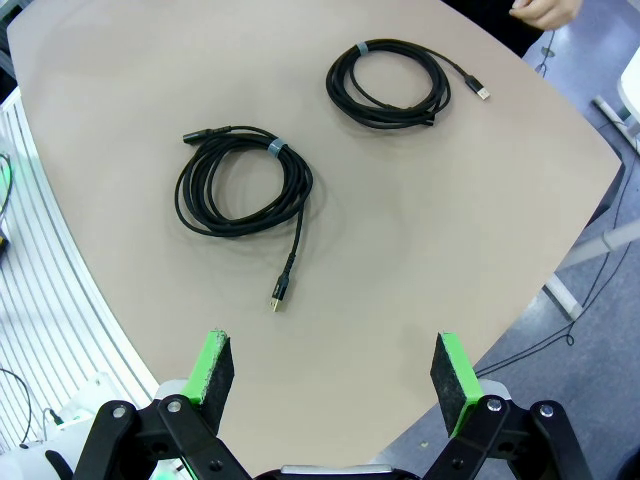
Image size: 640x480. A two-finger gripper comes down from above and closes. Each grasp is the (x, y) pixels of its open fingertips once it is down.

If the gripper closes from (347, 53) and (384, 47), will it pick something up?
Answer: No

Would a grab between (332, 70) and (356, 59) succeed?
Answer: No

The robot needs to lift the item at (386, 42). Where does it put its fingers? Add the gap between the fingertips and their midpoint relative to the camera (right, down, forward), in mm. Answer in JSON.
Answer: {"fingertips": [[384, 86], [386, 147]], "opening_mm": 83, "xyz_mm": [72, -146, 380]}

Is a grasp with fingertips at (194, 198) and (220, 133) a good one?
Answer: No

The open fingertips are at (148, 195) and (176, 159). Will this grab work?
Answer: No

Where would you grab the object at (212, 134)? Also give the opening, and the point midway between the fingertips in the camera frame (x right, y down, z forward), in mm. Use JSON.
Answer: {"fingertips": [[196, 246], [230, 208]], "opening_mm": 53, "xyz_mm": [-111, -20, 365]}

